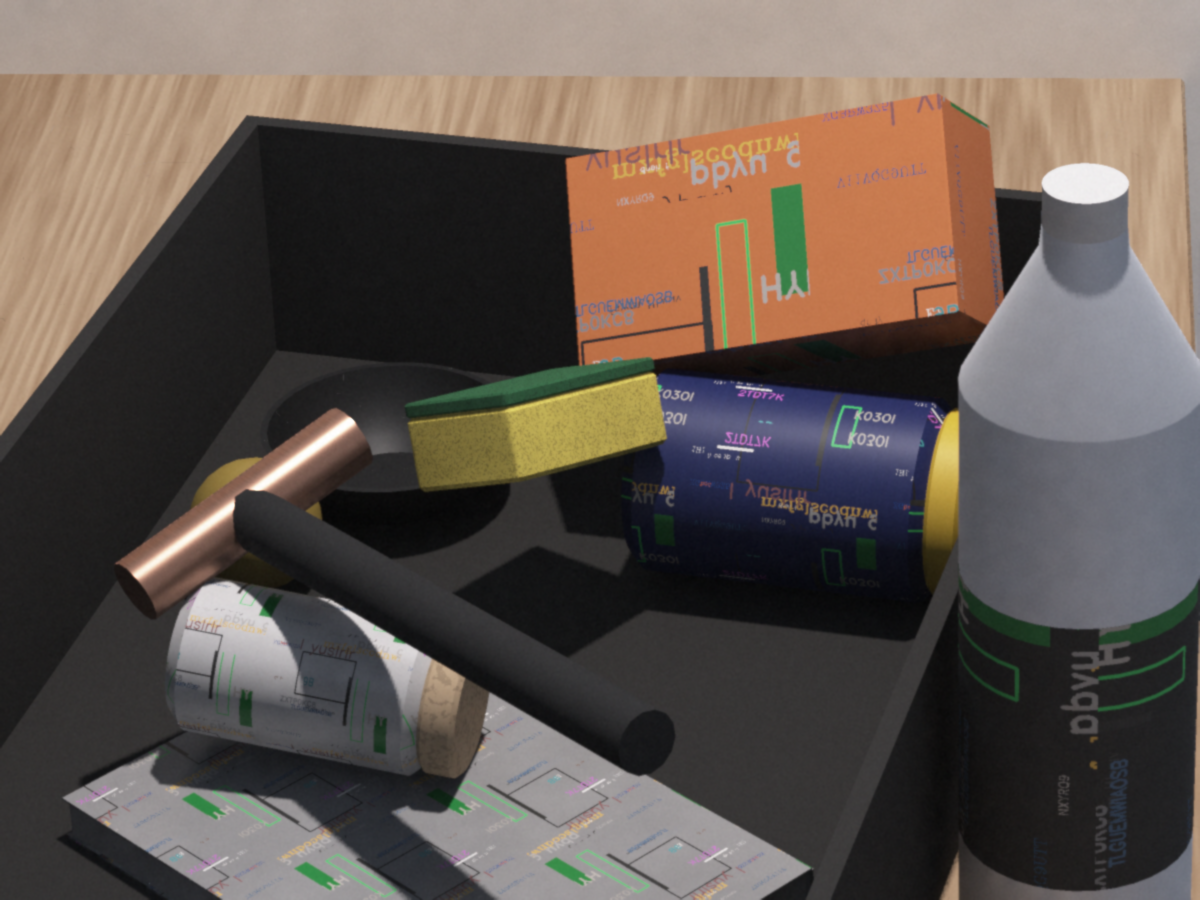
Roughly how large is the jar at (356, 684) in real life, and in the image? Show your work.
Actual size ≈ 12.6 cm
Edge pixels: (169, 647), (485, 711)
Apparent size = √((485 - 169)² + (711 - 647)²) = 322 px
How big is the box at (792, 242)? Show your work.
Actual size ≈ 18.0 cm
Edge pixels: (573, 276), (995, 211)
Apparent size = √((995 - 573)² + (276 - 211)²) = 427 px
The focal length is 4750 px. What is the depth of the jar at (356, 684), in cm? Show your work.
Distance from the camera = focal length × actual size / apparent size = 4750 × 12.6 / 322 = 185.9 cm
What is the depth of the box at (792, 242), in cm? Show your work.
Distance from the camera = focal length × actual size / apparent size = 4750 × 18.0 / 427 = 200.2 cm
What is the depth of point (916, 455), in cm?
194.4
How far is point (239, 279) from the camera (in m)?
2.142
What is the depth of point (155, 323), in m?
2.044
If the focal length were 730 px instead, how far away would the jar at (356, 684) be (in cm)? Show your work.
Distance from the camera = focal length × actual size / apparent size = 730 × 12.6 / 322 = 28.6 cm
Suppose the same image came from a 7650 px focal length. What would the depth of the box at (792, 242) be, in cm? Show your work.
Distance from the camera = focal length × actual size / apparent size = 7650 × 18.0 / 427 = 322.5 cm
